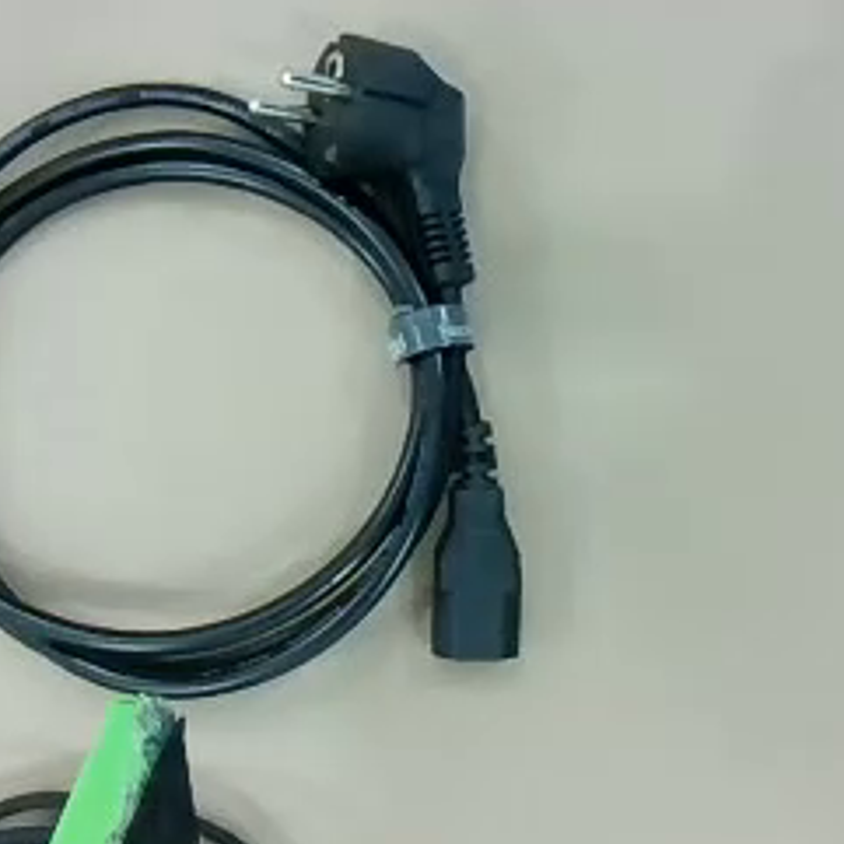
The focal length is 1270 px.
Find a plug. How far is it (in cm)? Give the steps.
Position in the image: (478, 558)
Edge pixels: (476, 422), (476, 660)
Span in the image = 660 - 422 = 238 px
Real span ~ 6.1 cm
Distance from the camera = focal length * real span / span in the image = 1270 * 6.1 / 238 = 32.6 cm
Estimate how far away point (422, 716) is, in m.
0.328
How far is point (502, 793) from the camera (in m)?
0.329
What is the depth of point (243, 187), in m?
0.324
